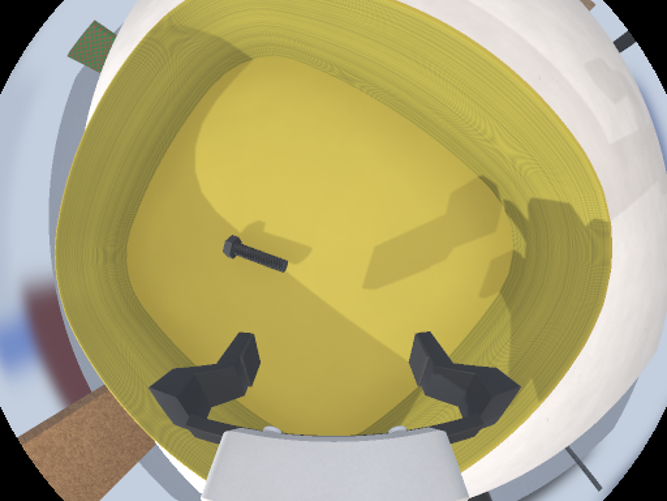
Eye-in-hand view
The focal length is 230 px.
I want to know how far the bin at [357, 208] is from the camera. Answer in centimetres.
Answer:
I'd say 13.0 cm.
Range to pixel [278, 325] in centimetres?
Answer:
That's 14.0 cm.
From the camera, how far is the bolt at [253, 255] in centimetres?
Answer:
Approximately 12.8 cm.
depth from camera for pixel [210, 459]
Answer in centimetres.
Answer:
It's 8.8 cm away.
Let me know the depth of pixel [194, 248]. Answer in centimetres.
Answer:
I'd estimate 14.3 cm.
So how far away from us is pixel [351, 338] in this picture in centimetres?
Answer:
Roughly 13.6 cm.
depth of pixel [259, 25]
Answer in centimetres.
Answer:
Roughly 9.1 cm.
